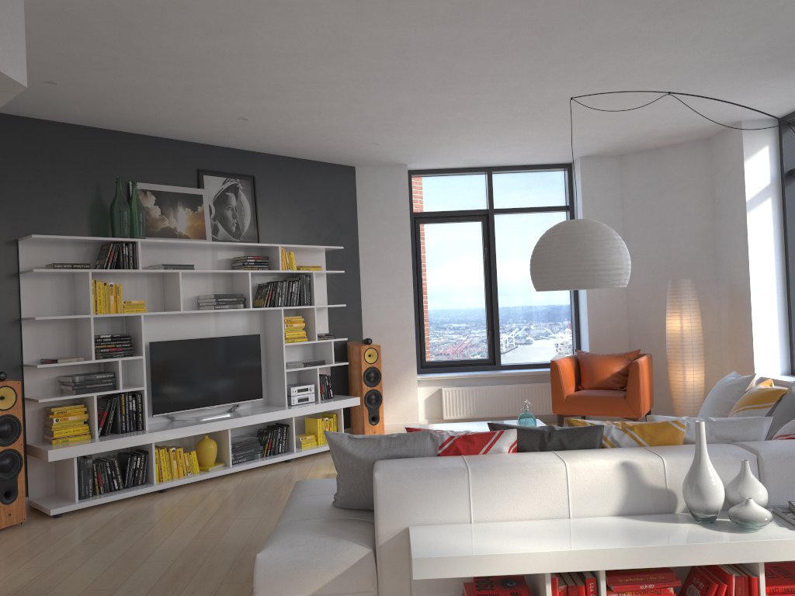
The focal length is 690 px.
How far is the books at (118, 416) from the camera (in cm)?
554.7
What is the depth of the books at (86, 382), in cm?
540.6
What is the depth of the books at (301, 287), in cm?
691.4
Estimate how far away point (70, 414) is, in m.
5.277
